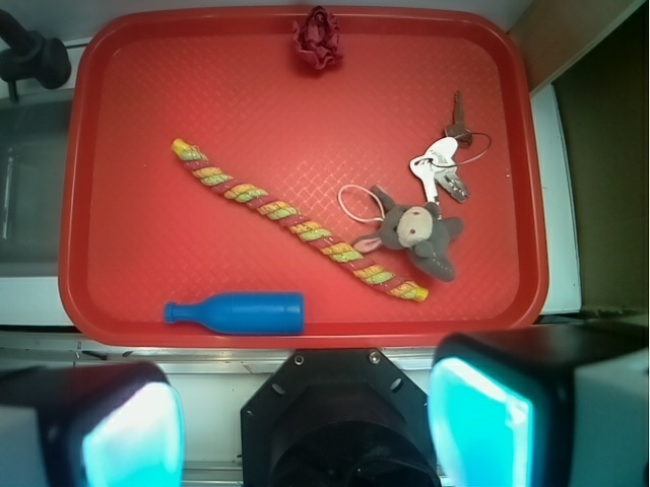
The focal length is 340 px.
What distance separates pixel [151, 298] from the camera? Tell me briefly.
Close to 280 mm.
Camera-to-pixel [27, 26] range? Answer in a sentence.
It's roughly 282 mm from the lens.
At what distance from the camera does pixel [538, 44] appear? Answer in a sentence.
Pixel [538, 44] sits about 273 mm away.
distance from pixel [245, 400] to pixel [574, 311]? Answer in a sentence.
The distance is about 302 mm.
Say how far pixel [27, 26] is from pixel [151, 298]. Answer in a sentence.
They're about 292 mm apart.
